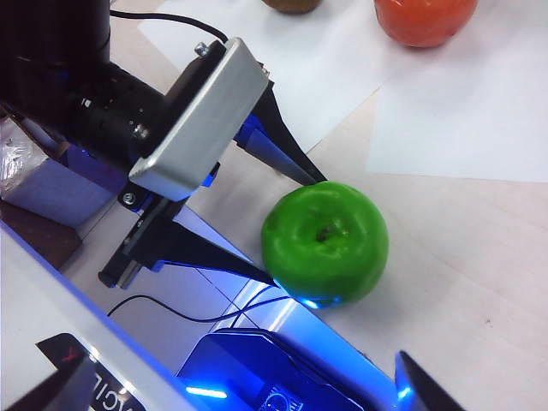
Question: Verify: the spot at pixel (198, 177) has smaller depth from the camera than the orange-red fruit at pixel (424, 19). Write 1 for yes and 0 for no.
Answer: 1

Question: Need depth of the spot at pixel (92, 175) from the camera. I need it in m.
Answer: roughly 1.205 m

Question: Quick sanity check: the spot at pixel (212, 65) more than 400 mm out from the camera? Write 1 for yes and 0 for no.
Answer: 0

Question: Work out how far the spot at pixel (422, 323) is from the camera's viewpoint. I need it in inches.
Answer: roughly 9.9 in

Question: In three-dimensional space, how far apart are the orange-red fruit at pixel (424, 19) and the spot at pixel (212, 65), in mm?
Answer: roughly 206 mm

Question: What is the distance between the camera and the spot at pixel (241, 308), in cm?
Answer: roughly 111.7 cm

